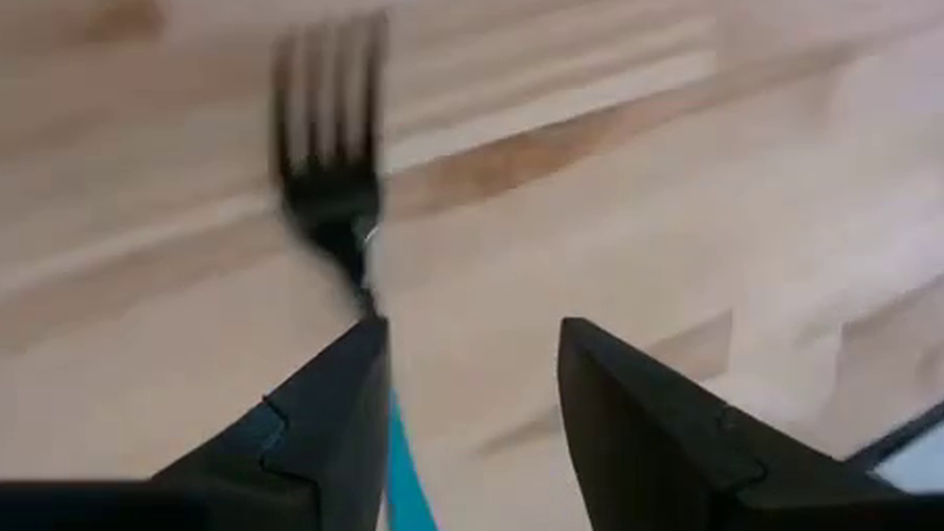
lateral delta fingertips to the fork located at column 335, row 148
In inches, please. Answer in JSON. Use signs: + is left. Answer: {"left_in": 1.3}
